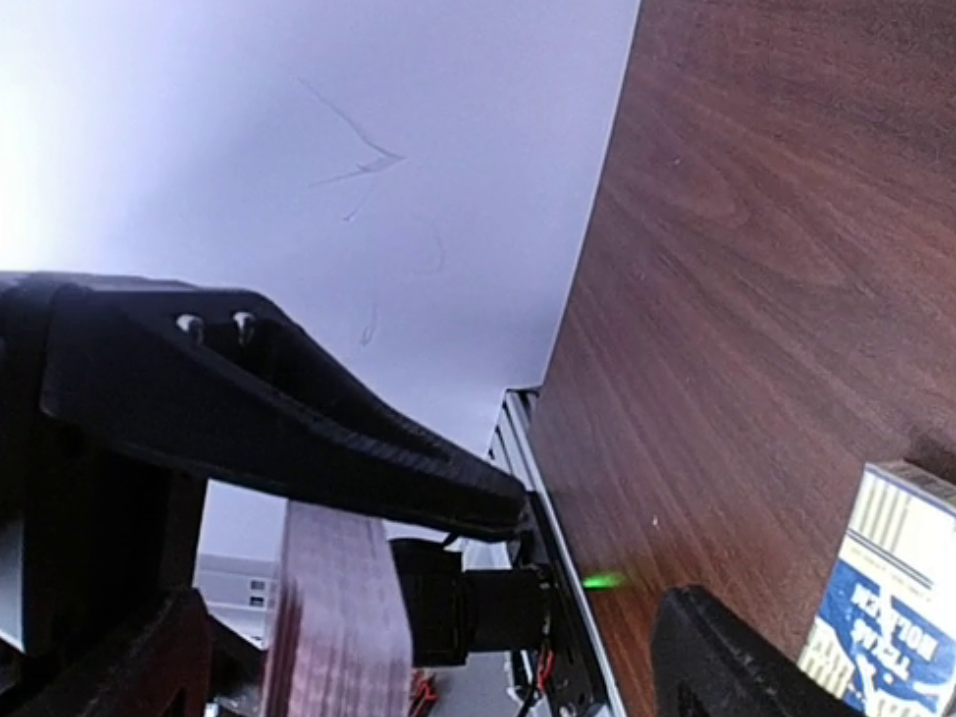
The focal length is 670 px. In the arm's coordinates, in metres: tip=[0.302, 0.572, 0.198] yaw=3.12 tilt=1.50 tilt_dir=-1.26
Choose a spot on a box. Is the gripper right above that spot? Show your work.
Box: pixel (935, 564)
Going straight down, the gripper lands at: (431, 633)
Offset right in the picture ≈ -0.024 m (as if seen from straight overhead; perspective puts the point's pixel right of the landing spot)
Offset up in the picture ≈ 0.014 m
Picture right, in the arm's axes = (cos(yaw), sin(yaw)) = (cos(3.12), sin(3.12)) = (-1.000, 0.022)
Picture up, in the arm's axes = (-sin(yaw), cos(yaw)) = (-0.022, -1.000)
Move = offset right · picture right + offset up · picture up = -0.024 · (-1.000, 0.022) + 0.014 · (-0.022, -1.000) = (0.024, -0.015) m
Goal = tip + move = (0.302, 0.572) + (0.024, -0.015) = (0.326, 0.557) m
Distance to move = √(0.024² + (-0.015)²) = 0.028 m
Lined up (within 0.02 m)? 0.028 ≥ 0.02, so no
